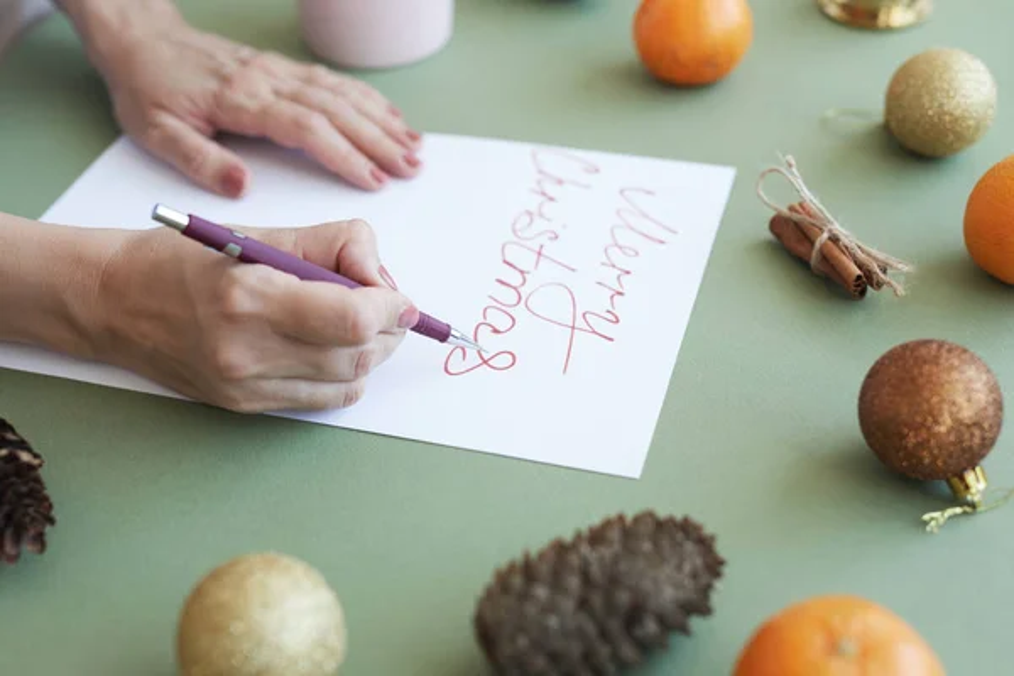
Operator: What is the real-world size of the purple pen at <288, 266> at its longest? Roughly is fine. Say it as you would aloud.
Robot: thirteen centimetres
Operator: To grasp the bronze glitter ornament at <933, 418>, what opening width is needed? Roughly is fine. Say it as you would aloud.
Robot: five centimetres
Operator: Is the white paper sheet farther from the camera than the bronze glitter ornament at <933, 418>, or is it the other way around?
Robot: the white paper sheet
